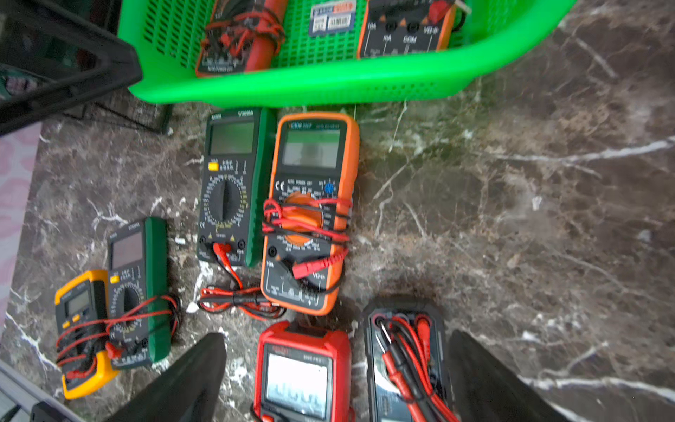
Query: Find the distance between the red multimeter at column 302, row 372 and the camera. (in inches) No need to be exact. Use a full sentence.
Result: Seen from the camera, the red multimeter at column 302, row 372 lies at a depth of 8 inches.
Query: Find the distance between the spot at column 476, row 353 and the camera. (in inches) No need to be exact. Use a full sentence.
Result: Seen from the camera, the spot at column 476, row 353 lies at a depth of 3 inches.
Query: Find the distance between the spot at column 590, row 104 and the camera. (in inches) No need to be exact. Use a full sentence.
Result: Seen from the camera, the spot at column 590, row 104 lies at a depth of 7 inches.
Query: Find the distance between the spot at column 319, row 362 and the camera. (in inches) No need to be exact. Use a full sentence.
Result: Seen from the camera, the spot at column 319, row 362 lies at a depth of 8 inches.
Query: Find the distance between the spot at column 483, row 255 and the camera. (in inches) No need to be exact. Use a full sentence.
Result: Seen from the camera, the spot at column 483, row 255 lies at a depth of 8 inches.
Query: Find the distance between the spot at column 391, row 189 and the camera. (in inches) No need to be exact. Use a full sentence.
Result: Seen from the camera, the spot at column 391, row 189 lies at a depth of 9 inches.
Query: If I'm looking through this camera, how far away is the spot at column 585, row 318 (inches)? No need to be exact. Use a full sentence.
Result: The camera sees the spot at column 585, row 318 at a depth of 7 inches.
